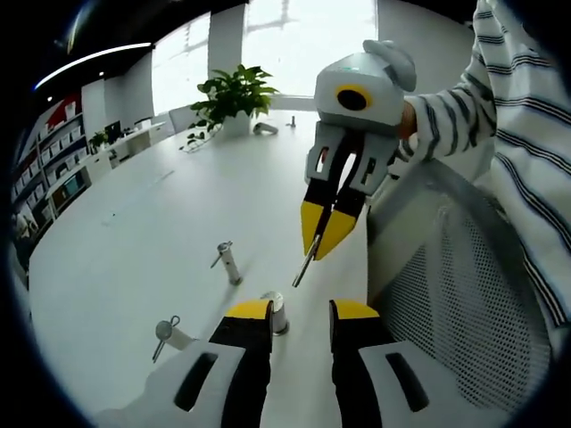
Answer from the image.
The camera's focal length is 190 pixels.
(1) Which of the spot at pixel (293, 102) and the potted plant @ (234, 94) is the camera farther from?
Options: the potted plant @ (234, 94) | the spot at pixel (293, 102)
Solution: the spot at pixel (293, 102)
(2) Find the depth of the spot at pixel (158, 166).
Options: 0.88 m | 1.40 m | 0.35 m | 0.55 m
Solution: 0.55 m
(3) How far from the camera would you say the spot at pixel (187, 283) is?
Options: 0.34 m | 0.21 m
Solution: 0.21 m
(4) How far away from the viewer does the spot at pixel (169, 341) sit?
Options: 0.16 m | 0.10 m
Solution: 0.10 m
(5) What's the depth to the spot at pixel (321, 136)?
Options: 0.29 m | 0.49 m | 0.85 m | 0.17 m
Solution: 0.17 m
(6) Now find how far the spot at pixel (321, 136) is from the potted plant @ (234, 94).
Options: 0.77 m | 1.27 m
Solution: 0.77 m
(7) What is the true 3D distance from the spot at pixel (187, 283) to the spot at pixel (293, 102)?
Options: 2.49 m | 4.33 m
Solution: 2.49 m
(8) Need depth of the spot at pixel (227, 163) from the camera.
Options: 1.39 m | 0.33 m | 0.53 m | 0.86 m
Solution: 0.53 m
